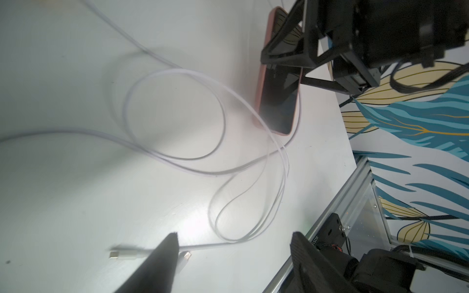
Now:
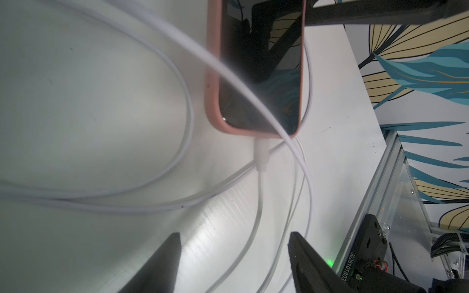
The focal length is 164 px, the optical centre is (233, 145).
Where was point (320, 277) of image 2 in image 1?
on the gripper
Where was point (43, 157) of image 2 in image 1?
[161, 138]
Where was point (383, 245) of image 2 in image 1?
[342, 238]
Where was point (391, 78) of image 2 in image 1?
[364, 117]
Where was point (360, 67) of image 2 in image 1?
[340, 105]
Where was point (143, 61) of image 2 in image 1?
[206, 95]
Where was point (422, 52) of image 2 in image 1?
[383, 102]
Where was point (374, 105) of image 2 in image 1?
[350, 135]
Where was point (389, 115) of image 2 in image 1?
[362, 144]
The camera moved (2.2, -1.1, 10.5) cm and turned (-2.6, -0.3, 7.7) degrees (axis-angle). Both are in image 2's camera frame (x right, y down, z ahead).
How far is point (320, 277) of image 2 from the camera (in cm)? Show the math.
Match in image 1: it moves with the camera, so can't triangulate
Estimated depth ≈ 6.2 cm
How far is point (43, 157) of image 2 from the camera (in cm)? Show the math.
Match in image 1: (161, 138)
Lens distortion: small
With the camera's turn undone = (161, 138) rotated by (2.6, 0.3, -7.7) degrees = (161, 140)
Parallax in x = 161 − 43 = 118 px
Pixels from centre = 161 − 233 = -72 px
Depth = (focal length × move right − pixels from centre × move ahead) / parallax = (164 × 2.2 − (-72) × 10.5) / 118 = (360.8 − (-756)) / 118 = 1116.8 / 118 = 9.5 cm
